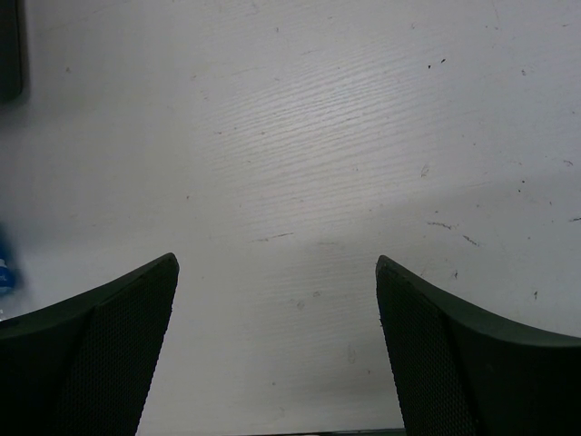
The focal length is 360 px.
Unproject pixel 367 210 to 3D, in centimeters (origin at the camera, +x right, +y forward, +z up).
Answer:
(5.6, 26.1, 1.0)

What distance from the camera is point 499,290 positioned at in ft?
0.790

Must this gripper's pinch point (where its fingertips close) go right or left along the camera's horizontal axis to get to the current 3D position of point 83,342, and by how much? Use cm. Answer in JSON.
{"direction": "left", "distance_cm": 4.2}

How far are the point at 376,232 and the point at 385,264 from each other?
0.128 m

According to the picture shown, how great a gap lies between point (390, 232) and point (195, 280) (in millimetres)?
163

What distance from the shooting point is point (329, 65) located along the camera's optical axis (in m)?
0.264

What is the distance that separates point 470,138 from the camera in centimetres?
24.2

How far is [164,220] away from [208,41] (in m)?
0.152

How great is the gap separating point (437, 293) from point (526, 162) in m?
0.185

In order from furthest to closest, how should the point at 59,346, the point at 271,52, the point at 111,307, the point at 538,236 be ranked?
the point at 271,52, the point at 538,236, the point at 111,307, the point at 59,346

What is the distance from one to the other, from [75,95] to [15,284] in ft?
0.637

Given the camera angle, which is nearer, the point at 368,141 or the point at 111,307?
the point at 111,307

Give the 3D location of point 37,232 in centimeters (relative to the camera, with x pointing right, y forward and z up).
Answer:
(-24.3, 33.8, -0.9)

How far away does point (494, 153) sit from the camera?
238 mm

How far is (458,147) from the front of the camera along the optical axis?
0.244 metres

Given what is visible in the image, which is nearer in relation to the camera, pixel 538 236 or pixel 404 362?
pixel 404 362

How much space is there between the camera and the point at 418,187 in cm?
25.1

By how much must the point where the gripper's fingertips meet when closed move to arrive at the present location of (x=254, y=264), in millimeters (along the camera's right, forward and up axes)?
(-23, 135, -16)

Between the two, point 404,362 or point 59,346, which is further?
point 404,362

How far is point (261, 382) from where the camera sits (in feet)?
0.940

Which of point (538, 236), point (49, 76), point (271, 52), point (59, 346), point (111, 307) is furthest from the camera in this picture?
point (49, 76)

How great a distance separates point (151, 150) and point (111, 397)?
246 mm

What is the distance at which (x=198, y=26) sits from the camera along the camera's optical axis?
0.949 ft

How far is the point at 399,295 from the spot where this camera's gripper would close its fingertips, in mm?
55

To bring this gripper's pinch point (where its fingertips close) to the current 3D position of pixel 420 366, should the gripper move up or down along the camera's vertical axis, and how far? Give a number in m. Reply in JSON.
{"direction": "down", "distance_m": 0.023}

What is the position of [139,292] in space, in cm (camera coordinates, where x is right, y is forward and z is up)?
(-4.8, 11.2, -2.2)

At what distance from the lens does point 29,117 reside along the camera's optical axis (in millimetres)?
336
